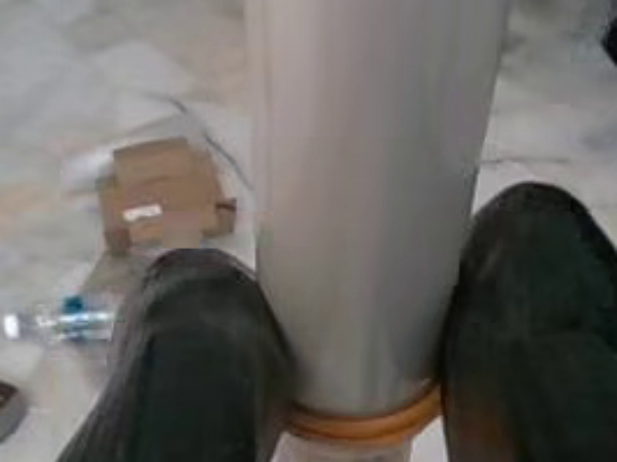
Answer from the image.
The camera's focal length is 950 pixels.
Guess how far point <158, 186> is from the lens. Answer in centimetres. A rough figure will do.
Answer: It's 120 centimetres away.
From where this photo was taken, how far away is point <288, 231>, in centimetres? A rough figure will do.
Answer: It's 9 centimetres away.
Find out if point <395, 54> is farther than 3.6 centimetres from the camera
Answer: Yes
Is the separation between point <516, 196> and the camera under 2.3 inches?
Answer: No
